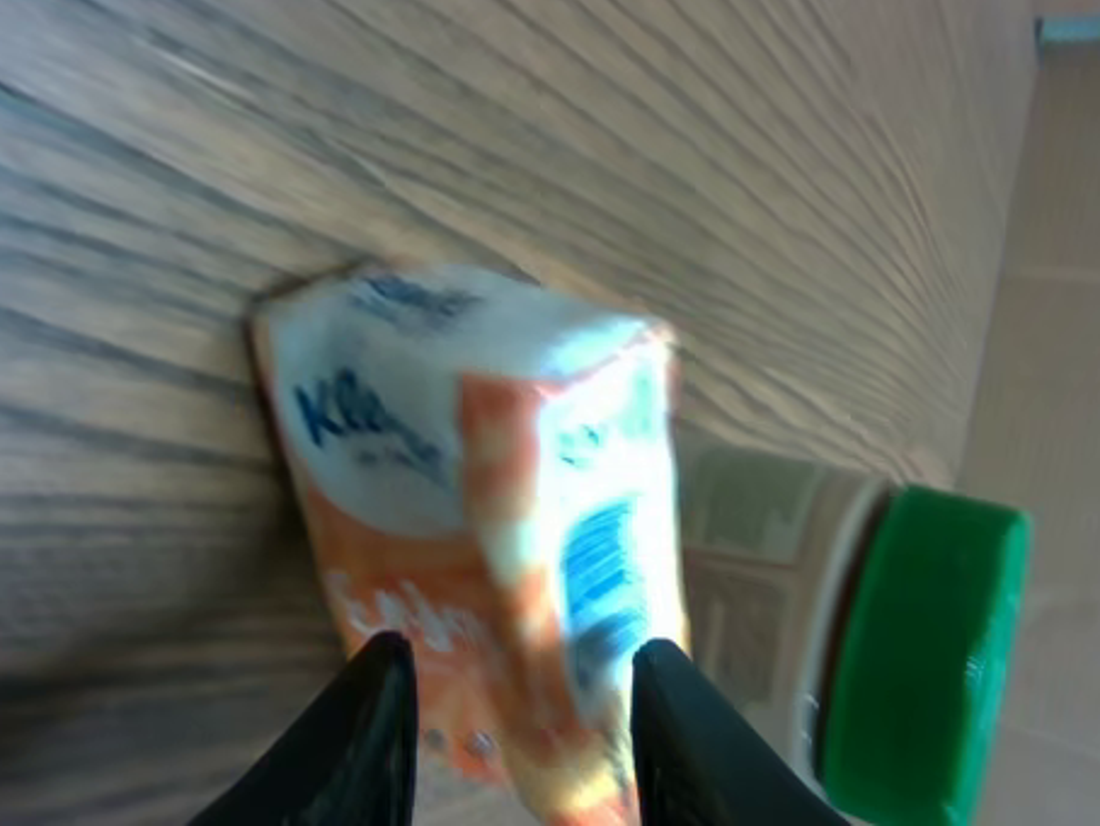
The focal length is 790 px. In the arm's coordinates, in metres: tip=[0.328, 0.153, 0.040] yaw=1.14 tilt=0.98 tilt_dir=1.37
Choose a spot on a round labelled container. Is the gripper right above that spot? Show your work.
Round labelled container: pixel (856, 570)
Spot straight below the gripper: (532, 675)
Error right in the picture: about 0.065 m
Error up in the picture: about -0.005 m, ignoring height (the point only appears above the landing spot because of the viewpoint)
Picture right, in the arm's axes = (cos(yaw), sin(yaw)) = (cos(1.14), sin(1.14)) = (0.418, 0.909)
Picture up, in the arm's axes = (-sin(yaw), cos(yaw)) = (-0.909, 0.418)
Move = error right * picture right + error up * picture up = 0.065 * (0.418, 0.909) + (-0.005) * (-0.909, 0.418) = (0.032, 0.057) m
Target = tip + move = (0.328, 0.153) + (0.032, 0.057) = (0.360, 0.210) m
Length of the move = sqrt(0.032^2 + 0.057^2) = 0.065 m
Lined up (within 0.02 m)? 0.065 >= 0.02, so no
